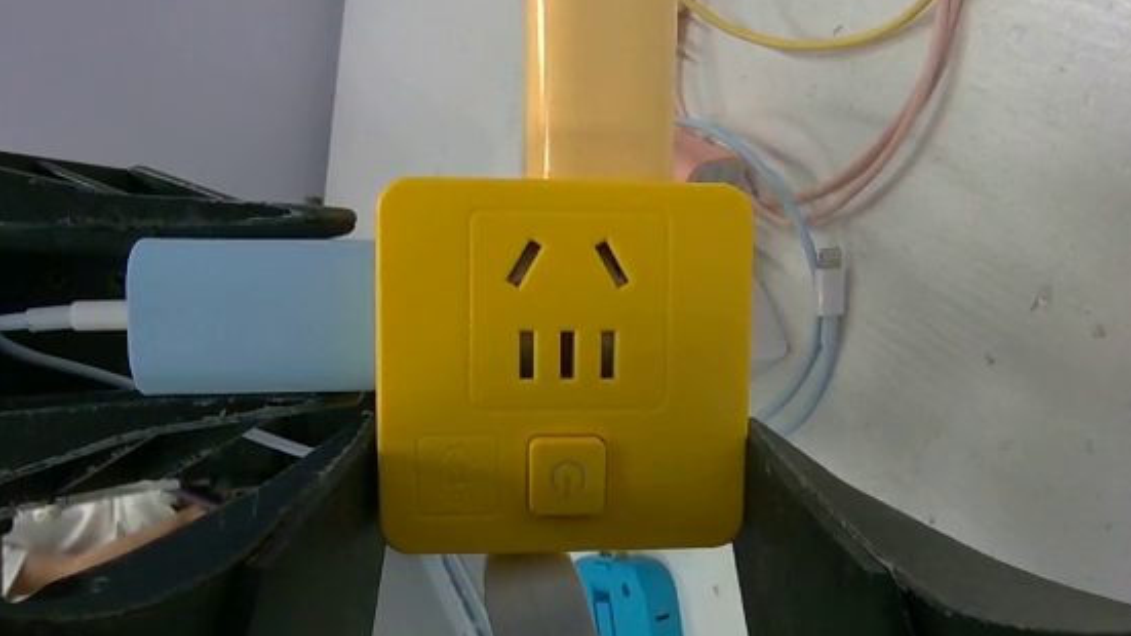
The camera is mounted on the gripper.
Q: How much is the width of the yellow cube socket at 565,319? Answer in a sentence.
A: A grasp on the yellow cube socket at 565,319 requires a jaw opening of about 57 mm.
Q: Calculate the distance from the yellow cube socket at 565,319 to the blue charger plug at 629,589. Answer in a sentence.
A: The yellow cube socket at 565,319 and the blue charger plug at 629,589 are 223 mm apart.
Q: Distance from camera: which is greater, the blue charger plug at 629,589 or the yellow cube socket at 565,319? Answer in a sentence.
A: In terms of distance to the camera, between the blue charger plug at 629,589 and the yellow cube socket at 565,319 the larger belongs to the blue charger plug.
